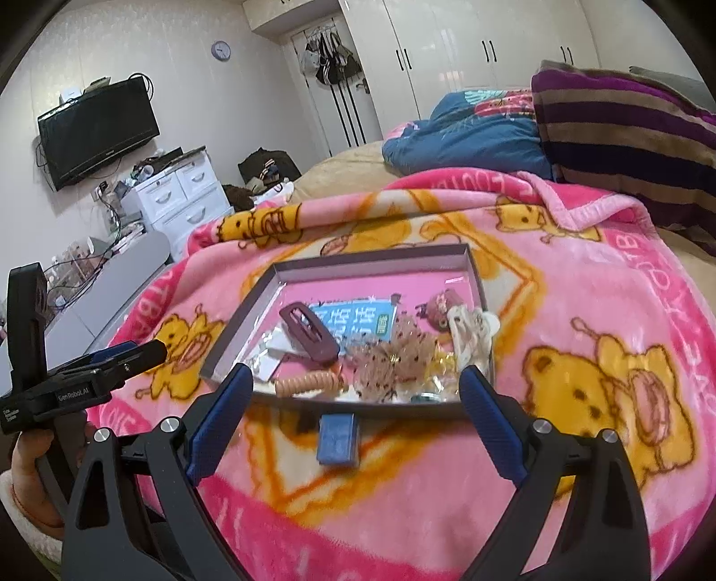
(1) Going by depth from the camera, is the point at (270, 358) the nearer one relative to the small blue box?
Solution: no
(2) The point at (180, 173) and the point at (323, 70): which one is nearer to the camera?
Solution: point at (180, 173)
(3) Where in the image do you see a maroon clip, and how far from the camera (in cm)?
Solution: (309, 335), 29.0 cm
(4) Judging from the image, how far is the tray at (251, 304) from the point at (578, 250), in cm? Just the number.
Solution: 49.2
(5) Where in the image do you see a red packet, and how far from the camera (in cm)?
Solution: not in this picture
